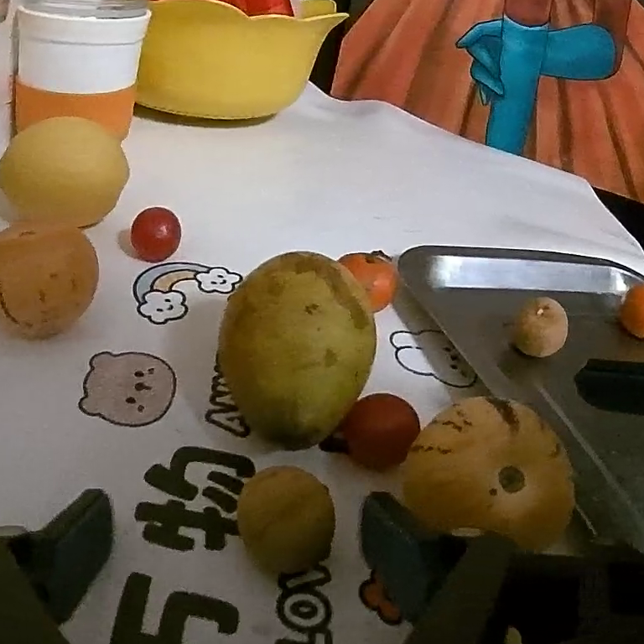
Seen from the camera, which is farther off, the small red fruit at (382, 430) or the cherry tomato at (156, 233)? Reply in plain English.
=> Between the small red fruit at (382, 430) and the cherry tomato at (156, 233), the object deeper in the scene is the cherry tomato.
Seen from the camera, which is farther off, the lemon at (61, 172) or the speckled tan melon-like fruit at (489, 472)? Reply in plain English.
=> Between the lemon at (61, 172) and the speckled tan melon-like fruit at (489, 472), the object deeper in the scene is the lemon.
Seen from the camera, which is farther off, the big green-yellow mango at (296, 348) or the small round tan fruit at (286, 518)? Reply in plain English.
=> Between the big green-yellow mango at (296, 348) and the small round tan fruit at (286, 518), the object deeper in the scene is the big green-yellow mango.
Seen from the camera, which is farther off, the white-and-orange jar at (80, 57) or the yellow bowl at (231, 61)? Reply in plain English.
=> Between the white-and-orange jar at (80, 57) and the yellow bowl at (231, 61), the object deeper in the scene is the yellow bowl.
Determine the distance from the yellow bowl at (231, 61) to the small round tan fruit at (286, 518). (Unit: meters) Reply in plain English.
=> As the crow flies, the yellow bowl at (231, 61) to the small round tan fruit at (286, 518) is 0.349 m.
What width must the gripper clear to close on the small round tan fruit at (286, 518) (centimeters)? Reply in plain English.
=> The real-world width of the small round tan fruit at (286, 518) is close to 2.6 cm.
